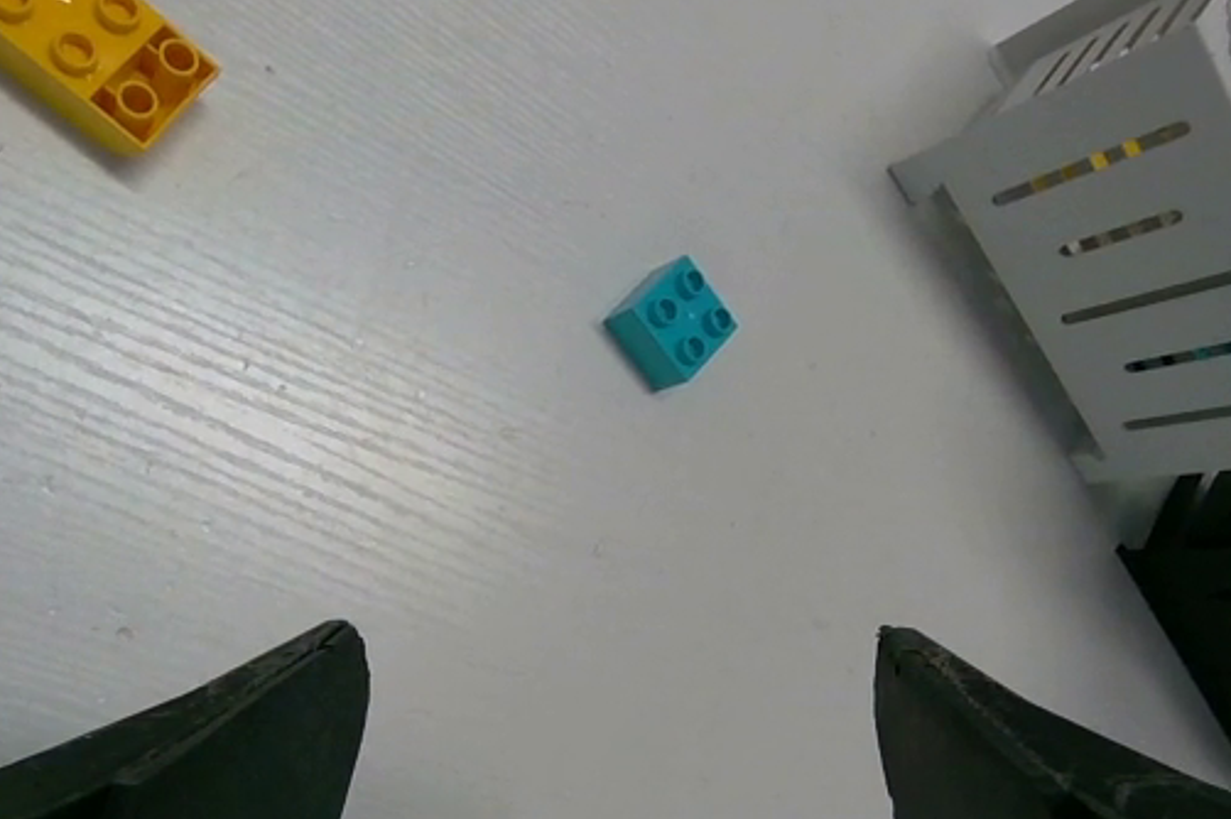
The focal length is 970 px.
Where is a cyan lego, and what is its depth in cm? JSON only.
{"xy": [673, 322], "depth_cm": 31.8}
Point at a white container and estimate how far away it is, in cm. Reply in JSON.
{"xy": [1195, 217], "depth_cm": 34.8}
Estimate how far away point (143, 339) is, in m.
0.25
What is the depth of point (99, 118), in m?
0.23
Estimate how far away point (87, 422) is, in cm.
24.4
